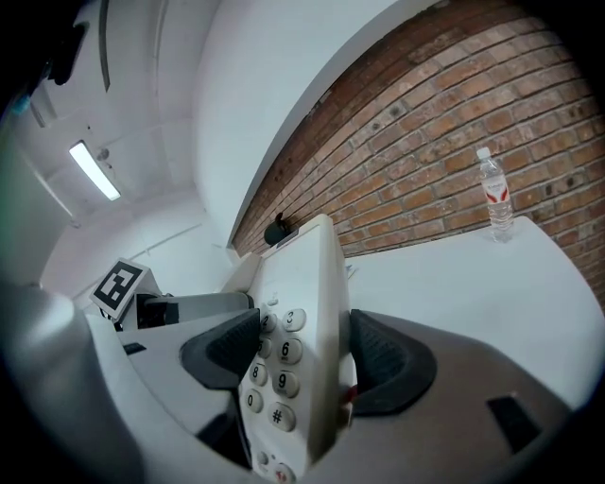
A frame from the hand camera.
The point at [195, 131] sits 4.7 ft from the camera.
Relative to the camera, the point at [211, 265] sits at a depth of 8.2 ft.
Measured from the camera, the point at [354, 301] is 1.3 ft away.
